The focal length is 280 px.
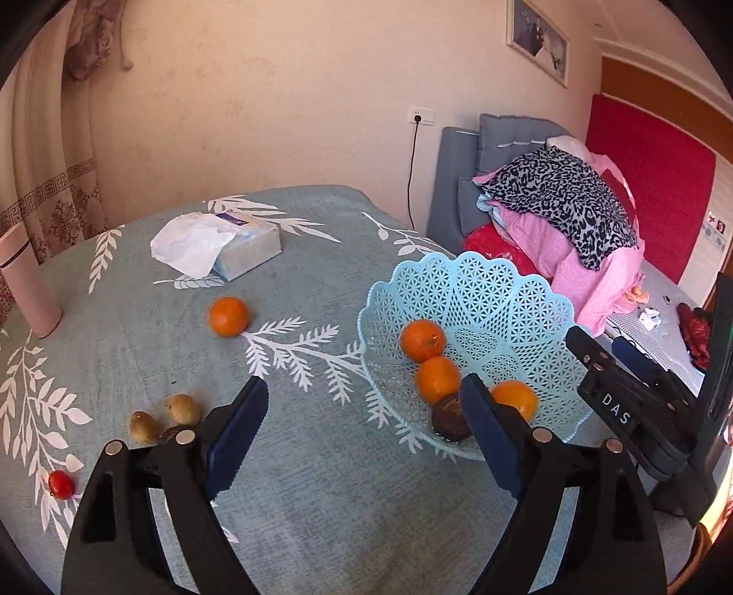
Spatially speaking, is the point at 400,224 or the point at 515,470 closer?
the point at 515,470

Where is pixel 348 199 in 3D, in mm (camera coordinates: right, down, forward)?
(-30, -196, 517)

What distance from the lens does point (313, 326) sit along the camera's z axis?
10.94 inches

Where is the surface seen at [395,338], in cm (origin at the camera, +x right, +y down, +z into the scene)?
(2.9, 3.3, 25.4)

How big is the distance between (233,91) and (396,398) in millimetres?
1177

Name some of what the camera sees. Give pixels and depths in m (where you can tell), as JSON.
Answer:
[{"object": "small red fruit", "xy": [61, 484]}, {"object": "pink cylinder", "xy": [27, 293]}, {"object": "tissue box", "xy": [238, 247], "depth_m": 0.307}, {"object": "light blue lattice basket", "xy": [504, 293], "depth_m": 0.281}, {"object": "dark brown fruit", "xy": [449, 417], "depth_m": 0.170}]

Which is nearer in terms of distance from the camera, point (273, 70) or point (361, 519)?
point (361, 519)

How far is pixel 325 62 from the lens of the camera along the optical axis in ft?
2.83

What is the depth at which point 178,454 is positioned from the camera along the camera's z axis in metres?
0.06

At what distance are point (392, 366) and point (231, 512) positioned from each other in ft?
0.57

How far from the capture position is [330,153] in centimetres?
115.2

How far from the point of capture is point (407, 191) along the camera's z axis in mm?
1489

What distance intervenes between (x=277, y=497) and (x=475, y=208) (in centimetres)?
154.2

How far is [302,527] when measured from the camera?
0.448 feet

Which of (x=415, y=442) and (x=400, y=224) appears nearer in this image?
(x=415, y=442)

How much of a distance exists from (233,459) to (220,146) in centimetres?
117.7

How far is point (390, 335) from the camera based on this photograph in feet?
0.82

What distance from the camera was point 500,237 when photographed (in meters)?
1.32
